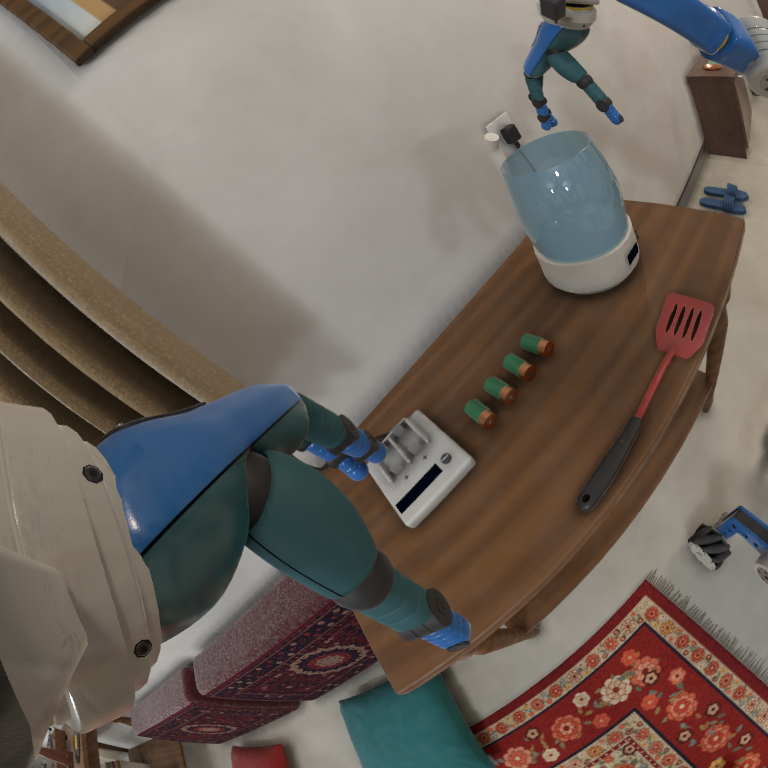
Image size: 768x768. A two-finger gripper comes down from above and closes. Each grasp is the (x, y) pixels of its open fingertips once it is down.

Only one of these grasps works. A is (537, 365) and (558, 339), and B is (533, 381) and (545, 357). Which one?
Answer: A

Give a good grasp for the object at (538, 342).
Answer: [[518, 340], [555, 362]]

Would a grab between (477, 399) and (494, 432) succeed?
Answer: Yes

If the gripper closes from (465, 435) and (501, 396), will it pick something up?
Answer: No

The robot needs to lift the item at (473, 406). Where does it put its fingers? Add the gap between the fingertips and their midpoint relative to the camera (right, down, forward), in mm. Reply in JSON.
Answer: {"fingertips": [[472, 428], [493, 405]], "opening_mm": 47, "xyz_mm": [143, 47, 478]}

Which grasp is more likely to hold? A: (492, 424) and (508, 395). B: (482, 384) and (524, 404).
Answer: B

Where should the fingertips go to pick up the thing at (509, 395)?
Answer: [[492, 406], [511, 382]]

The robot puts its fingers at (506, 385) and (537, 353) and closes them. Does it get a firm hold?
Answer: No

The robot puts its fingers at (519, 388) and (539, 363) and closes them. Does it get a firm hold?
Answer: Yes

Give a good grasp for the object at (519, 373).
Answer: [[511, 382], [529, 360]]

